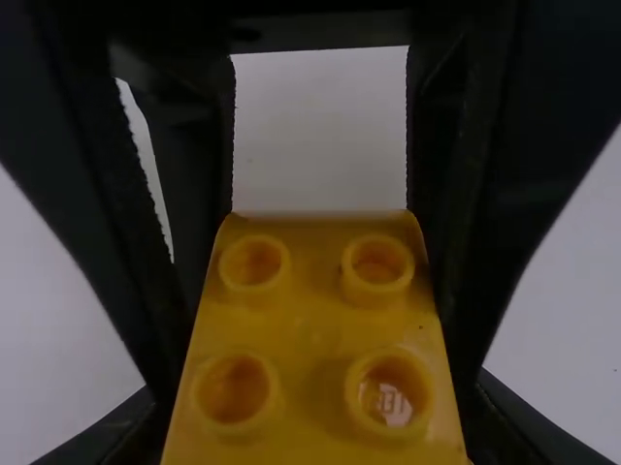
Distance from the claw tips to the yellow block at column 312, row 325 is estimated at 41 mm.
